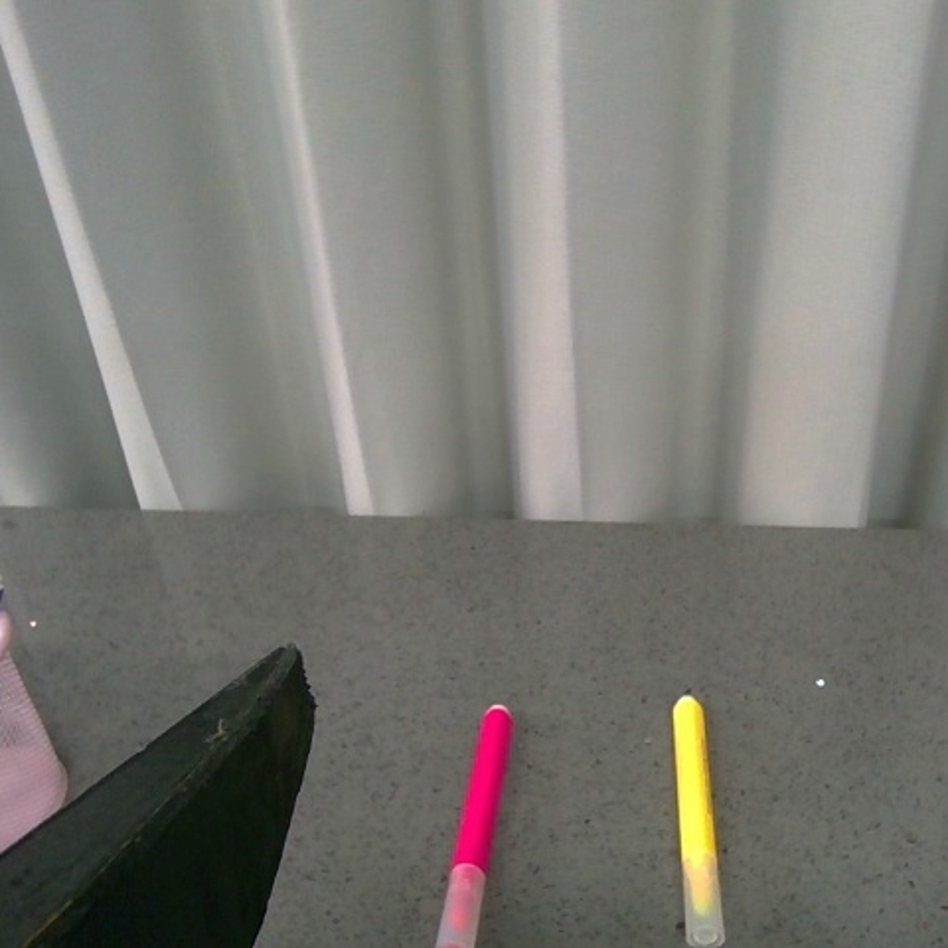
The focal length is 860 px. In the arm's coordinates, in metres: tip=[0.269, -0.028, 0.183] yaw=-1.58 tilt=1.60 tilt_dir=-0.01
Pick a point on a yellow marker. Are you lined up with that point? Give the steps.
Yellow marker: at (694, 824)
Going straight down, the gripper lands: below the picture
Offset right in the picture ≈ 0.036 m
Offset up in the picture ≈ 0.196 m
Picture right, in the arm's axes = (cos(yaw), sin(yaw)) = (cos(-1.58), sin(-1.58)) = (-0.009, -1.000)
Picture up, in the arm's axes = (-sin(yaw), cos(yaw)) = (1.000, -0.009)
Move = offset right × picture right + offset up × picture up = 0.036 × (-0.009, -1.000) + 0.196 × (1.000, -0.009) = (0.196, -0.038) m
Target = tip + move = (0.269, -0.028) + (0.196, -0.038) = (0.465, -0.066) m
Distance to move = √(0.196² + (-0.038)²) = 0.200 m
Lined up (within 0.02 m)? 0.200 ≥ 0.02, so no
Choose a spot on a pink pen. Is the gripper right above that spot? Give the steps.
Pink pen: at (467, 879)
Going straight down, the gripper lands: below the picture
Offset right in the picture ≈ -0.065 m
Offset up in the picture ≈ 0.169 m
Picture right, in the arm's axes = (cos(yaw), sin(yaw)) = (cos(-1.58), sin(-1.58)) = (-0.009, -1.000)
Picture up, in the arm's axes = (-sin(yaw), cos(yaw)) = (1.000, -0.009)
Move = offset right × picture right + offset up × picture up = -0.065 × (-0.009, -1.000) + 0.169 × (1.000, -0.009) = (0.170, 0.063) m
Target = tip + move = (0.269, -0.028) + (0.170, 0.063) = (0.439, 0.035) m
Distance to move = √(0.170² + 0.063²) = 0.181 m
Lined up (within 0.02 m)? 0.181 ≥ 0.02, so no
